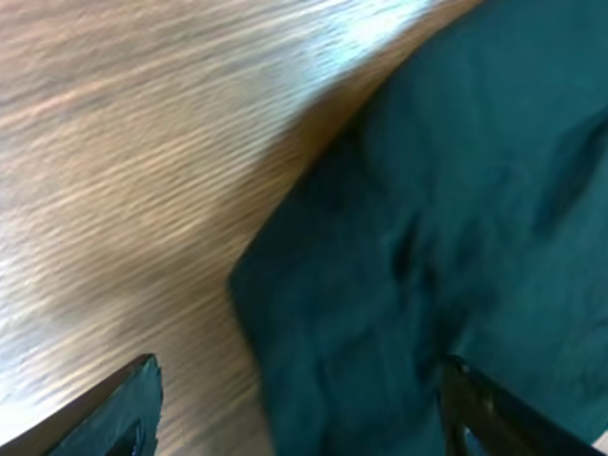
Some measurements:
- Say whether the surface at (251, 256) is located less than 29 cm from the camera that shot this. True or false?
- True
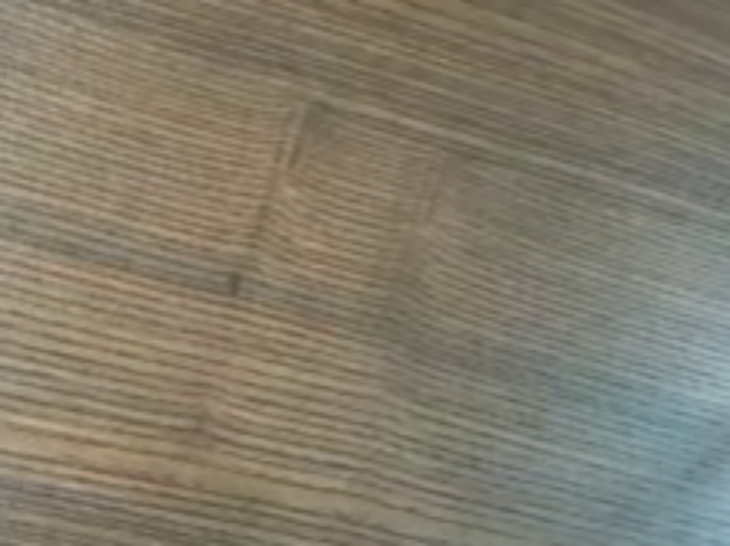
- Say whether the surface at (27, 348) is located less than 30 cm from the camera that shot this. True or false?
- True
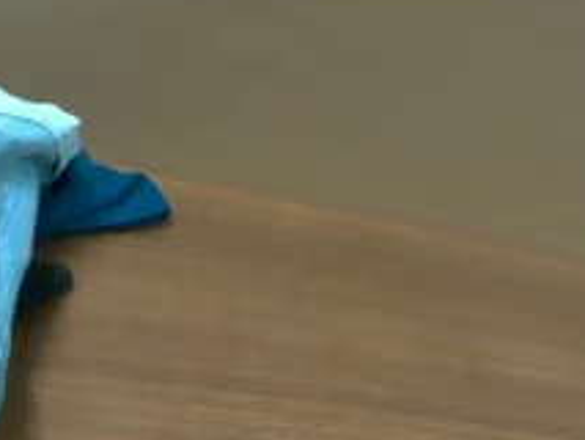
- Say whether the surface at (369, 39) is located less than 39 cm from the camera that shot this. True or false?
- False
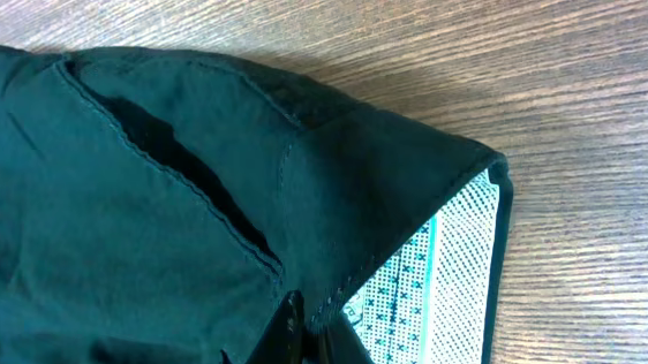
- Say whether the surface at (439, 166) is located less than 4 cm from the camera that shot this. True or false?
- False
